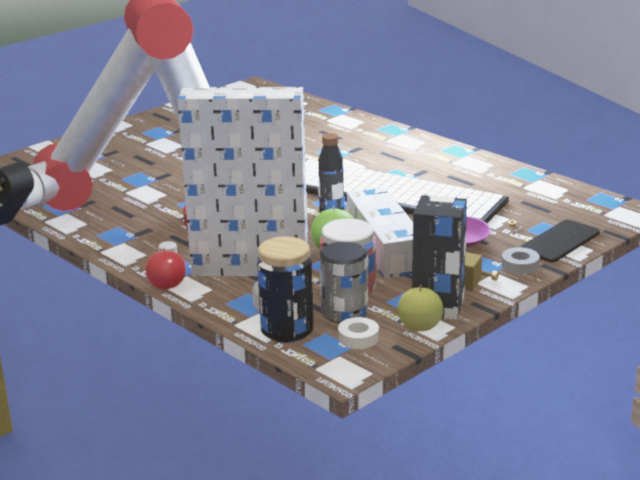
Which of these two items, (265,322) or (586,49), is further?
(586,49)

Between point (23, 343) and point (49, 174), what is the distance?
5.230 feet

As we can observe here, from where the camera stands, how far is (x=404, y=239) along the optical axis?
1.944 metres

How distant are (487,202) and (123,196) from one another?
70.0 cm

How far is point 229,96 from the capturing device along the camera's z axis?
185.4 cm

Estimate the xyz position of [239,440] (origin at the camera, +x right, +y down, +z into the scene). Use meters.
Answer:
(-0.213, 0.530, 3.126)

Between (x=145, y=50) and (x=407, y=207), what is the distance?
56.9 cm

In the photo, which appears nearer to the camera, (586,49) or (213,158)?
(213,158)

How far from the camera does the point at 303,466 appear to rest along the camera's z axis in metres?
3.018

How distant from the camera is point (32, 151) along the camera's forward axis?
8.268 ft

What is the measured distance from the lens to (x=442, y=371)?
11.171 feet

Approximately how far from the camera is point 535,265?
1.971 meters

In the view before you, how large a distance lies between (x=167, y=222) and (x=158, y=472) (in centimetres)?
104.4

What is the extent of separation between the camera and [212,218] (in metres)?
1.940

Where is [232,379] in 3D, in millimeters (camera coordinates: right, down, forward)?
(-251, 400, 3393)

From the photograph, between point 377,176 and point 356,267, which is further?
point 377,176

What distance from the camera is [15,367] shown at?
347.8cm

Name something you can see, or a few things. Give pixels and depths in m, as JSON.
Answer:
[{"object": "box", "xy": [385, 229], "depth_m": 1.980}]
